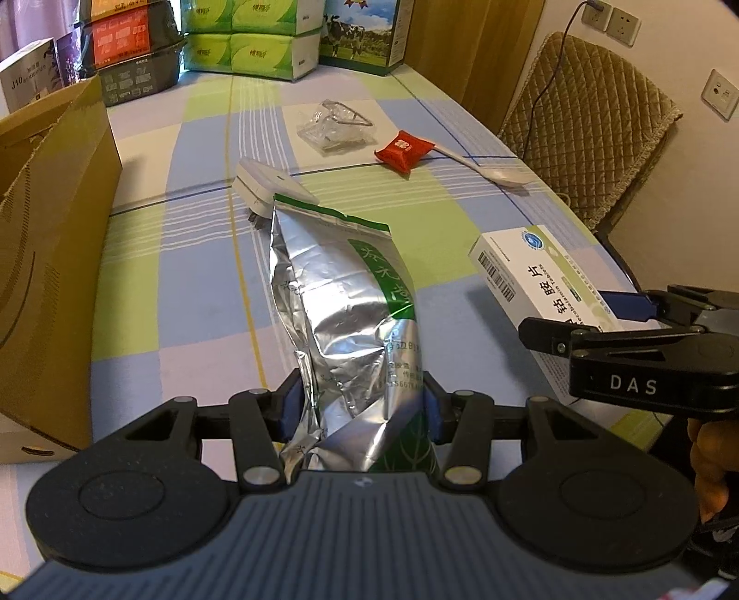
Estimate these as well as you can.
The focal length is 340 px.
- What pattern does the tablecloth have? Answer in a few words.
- Checks with thin lines
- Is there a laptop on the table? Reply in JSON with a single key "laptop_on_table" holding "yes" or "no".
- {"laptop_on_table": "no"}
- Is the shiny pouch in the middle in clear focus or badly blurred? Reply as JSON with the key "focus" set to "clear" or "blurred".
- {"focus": "clear"}
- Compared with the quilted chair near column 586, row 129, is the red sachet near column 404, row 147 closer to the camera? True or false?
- True
